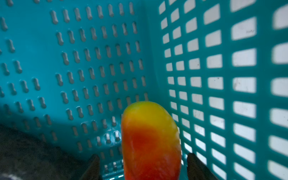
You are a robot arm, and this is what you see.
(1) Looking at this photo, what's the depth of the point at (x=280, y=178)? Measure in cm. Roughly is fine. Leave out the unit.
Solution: 5
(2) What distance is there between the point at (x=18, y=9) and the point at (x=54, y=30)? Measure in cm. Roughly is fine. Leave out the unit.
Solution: 3
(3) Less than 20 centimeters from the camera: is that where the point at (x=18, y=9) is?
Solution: Yes
